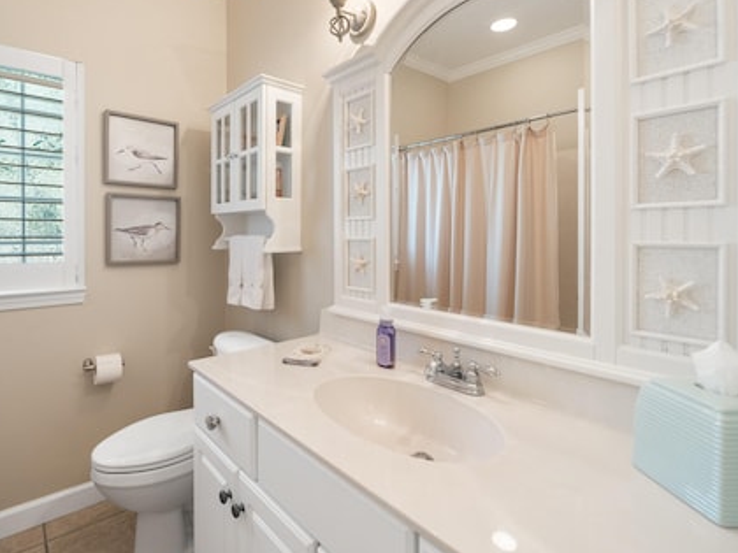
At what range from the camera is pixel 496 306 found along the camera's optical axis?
45.1 inches

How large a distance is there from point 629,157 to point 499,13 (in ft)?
1.70

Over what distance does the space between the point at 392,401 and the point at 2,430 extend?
169 cm

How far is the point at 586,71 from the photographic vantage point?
3.06 feet

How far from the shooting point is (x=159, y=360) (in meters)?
1.98

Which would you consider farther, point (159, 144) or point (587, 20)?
point (159, 144)

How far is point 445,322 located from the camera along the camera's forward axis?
1.24 metres

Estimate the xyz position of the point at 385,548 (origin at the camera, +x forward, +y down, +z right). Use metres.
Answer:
(0.68, 0.42, 0.02)

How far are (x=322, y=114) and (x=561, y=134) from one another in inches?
36.4

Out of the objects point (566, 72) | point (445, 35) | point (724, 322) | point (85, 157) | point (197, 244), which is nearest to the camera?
point (724, 322)

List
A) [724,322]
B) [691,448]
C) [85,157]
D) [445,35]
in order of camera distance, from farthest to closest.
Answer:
1. [85,157]
2. [445,35]
3. [724,322]
4. [691,448]

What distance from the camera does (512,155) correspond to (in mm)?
1088

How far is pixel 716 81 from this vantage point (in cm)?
78

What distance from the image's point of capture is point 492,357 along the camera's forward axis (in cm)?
113

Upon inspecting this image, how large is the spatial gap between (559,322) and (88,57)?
2.17 m

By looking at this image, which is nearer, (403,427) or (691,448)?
(691,448)

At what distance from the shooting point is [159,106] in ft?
6.08

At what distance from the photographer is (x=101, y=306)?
5.81ft

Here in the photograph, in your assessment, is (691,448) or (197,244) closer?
(691,448)

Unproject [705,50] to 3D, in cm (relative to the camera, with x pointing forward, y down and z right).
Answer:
(79, -43, 62)

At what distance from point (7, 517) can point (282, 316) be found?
4.63ft

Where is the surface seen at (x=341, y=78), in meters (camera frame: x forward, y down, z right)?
(1.41, -0.75, -0.11)

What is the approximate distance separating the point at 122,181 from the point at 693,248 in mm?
2086
